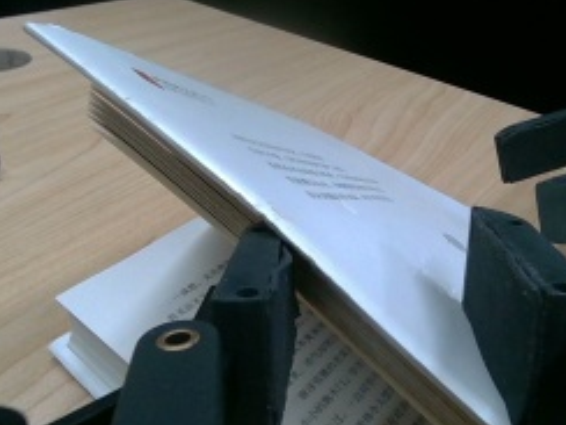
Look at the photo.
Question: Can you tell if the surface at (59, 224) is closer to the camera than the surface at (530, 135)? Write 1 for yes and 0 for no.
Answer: 0

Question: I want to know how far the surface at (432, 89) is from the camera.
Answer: 44.2cm

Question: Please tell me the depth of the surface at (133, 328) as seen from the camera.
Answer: 17.4cm

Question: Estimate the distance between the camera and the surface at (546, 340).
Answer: 6.6cm

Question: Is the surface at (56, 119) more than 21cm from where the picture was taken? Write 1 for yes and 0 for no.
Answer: 1

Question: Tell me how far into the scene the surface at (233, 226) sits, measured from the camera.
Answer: 11.4cm

